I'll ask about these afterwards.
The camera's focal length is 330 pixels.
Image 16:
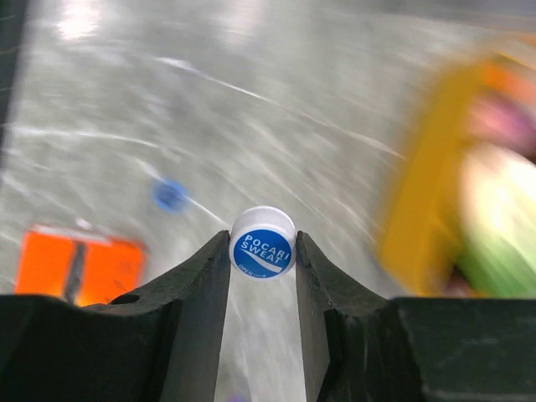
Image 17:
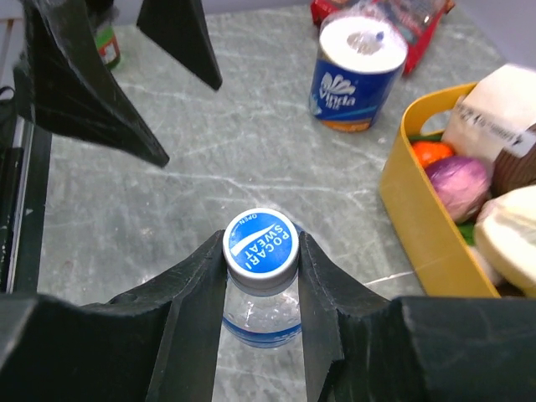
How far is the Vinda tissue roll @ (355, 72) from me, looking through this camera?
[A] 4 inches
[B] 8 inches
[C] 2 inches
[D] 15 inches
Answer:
D
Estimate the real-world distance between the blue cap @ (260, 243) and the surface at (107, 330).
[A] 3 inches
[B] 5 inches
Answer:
A
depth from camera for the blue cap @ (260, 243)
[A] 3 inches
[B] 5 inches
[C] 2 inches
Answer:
B
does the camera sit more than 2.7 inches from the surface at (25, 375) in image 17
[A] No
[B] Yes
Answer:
A
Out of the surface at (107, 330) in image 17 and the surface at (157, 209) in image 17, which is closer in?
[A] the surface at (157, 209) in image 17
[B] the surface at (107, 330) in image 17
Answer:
B
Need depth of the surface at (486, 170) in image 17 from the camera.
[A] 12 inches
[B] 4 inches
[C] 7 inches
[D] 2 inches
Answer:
A
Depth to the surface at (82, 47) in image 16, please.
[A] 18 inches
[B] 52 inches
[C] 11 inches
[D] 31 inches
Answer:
C
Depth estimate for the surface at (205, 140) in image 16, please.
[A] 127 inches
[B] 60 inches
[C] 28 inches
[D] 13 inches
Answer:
D
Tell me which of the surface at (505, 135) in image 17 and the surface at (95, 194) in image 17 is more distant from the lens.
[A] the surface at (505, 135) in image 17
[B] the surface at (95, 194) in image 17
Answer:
B
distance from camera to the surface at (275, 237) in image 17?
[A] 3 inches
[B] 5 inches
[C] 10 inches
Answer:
B
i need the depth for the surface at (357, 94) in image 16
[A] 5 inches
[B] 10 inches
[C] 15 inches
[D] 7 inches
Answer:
C
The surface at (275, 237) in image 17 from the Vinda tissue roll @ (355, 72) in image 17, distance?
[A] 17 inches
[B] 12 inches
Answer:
B
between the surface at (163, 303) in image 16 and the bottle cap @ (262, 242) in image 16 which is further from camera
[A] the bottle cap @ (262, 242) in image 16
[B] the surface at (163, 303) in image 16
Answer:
A
